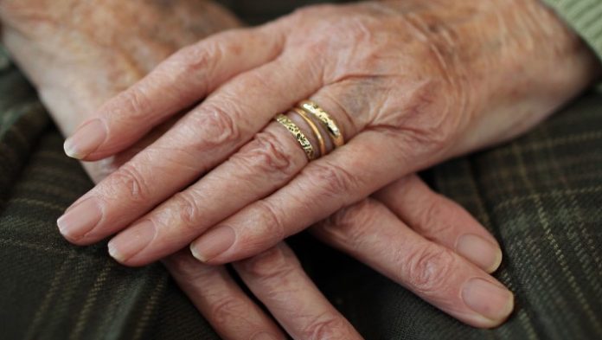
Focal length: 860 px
- line length the spot at pixel (563, 161) to the gold ring seen at (313, 129): 82 mm.
- the gold ring seen at (313, 129) camera depth: 255 mm.
- depth of the spot at pixel (307, 173): 249 mm.
- the spot at pixel (99, 86) depth estimate: 273 mm.
- the spot at pixel (563, 161) observed depth: 273 mm.
- sensor-to-spot at pixel (265, 137) distance: 252 mm.
